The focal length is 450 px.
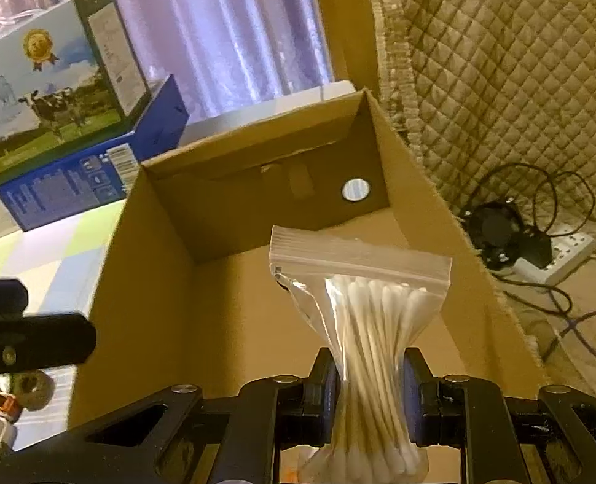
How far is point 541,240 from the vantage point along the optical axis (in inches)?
27.93

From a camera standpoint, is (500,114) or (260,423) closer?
(260,423)

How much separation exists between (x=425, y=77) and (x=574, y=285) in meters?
0.424

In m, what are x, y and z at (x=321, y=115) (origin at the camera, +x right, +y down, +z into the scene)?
(0.018, -0.106, 0.378)

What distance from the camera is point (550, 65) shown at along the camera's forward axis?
62.8cm

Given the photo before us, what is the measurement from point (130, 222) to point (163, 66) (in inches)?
53.41

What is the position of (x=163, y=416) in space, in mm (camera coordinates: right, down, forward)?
(-26, 33, 81)

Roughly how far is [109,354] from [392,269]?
19.3cm

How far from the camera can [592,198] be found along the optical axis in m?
0.746

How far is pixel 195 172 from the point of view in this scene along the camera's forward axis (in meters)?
0.399

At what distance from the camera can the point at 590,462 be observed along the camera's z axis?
0.054 meters

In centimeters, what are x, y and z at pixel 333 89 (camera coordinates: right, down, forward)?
(5.3, -24.3, 70.7)

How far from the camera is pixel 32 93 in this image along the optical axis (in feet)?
1.708

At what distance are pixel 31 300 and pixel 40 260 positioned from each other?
80 millimetres

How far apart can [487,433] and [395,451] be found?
47mm

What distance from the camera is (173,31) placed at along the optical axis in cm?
141.9

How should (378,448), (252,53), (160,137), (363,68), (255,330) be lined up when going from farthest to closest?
1. (252,53)
2. (363,68)
3. (160,137)
4. (255,330)
5. (378,448)

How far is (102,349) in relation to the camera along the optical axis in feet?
0.822

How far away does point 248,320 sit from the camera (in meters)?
0.392

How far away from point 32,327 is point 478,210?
0.769 meters

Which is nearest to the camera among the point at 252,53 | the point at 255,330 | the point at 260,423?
the point at 260,423

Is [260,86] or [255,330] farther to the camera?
[260,86]

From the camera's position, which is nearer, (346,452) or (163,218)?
(346,452)
